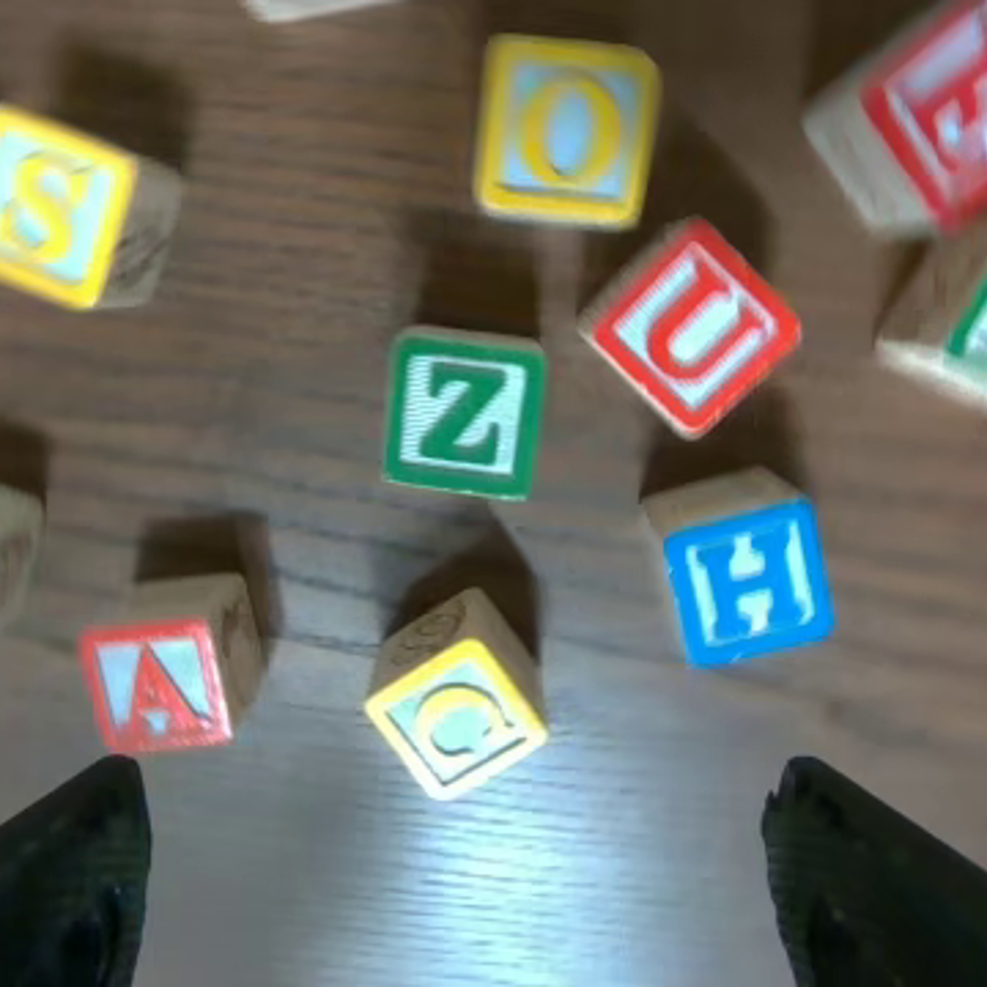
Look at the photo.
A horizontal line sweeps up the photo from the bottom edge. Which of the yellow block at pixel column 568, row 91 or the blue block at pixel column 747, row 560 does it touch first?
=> The blue block.
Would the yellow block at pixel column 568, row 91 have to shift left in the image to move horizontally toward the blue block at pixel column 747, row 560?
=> No.
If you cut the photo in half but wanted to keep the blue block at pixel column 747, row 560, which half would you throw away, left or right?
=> Left.
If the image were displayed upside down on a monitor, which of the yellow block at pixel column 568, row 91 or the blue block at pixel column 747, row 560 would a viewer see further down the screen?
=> The yellow block.
